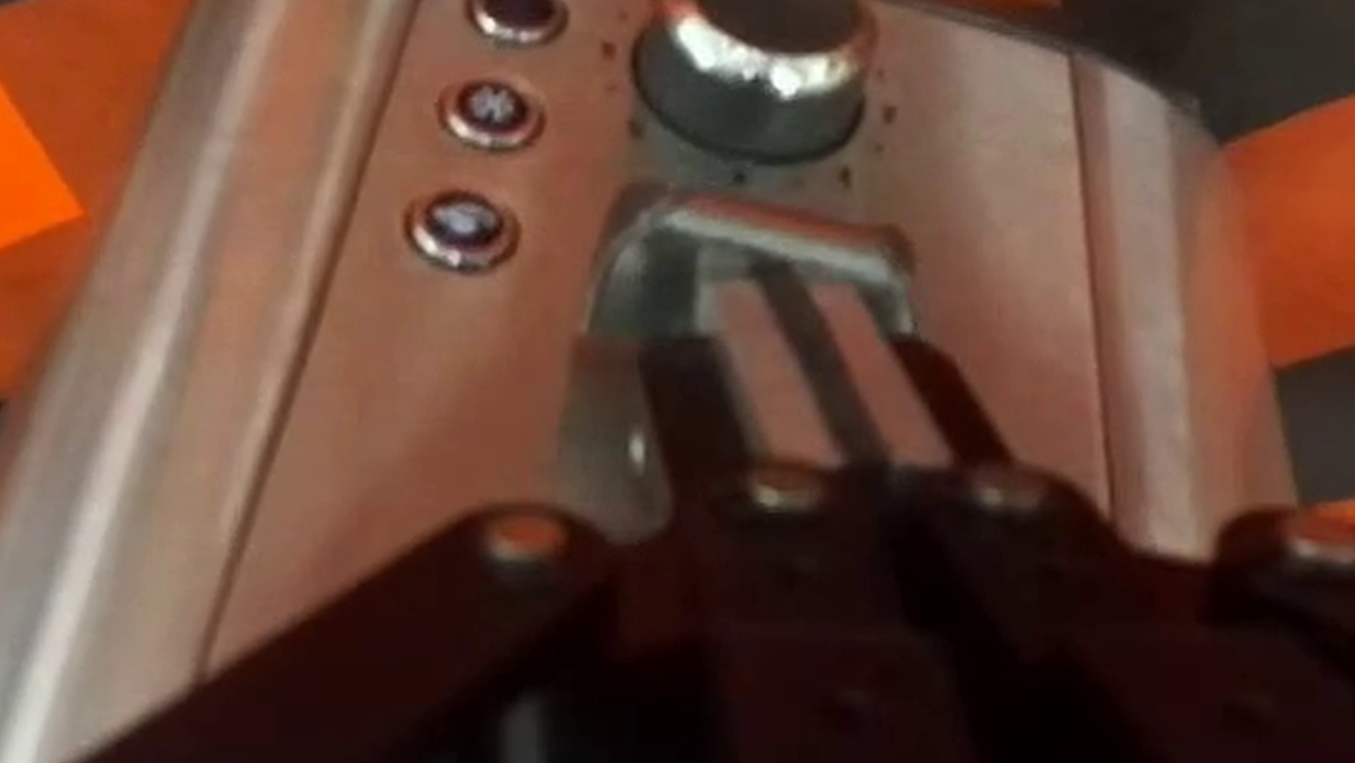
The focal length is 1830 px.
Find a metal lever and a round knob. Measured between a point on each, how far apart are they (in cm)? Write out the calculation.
Metal lever: at (776, 236), depth: about 18.5 cm
Round knob: at (758, 46), depth: about 20.7 cm
Difference in the image plane: about 2.1 cm
Depth difference = 20.7 - 18.5 = 2.2 cm
Distance = sqrt(difference in the image plane^2 + depth difference^2) = sqrt(2.1^2 + 2.2^2) = 3.0 cm
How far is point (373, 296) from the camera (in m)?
0.202
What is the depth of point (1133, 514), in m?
0.187
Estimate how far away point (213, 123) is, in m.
0.228
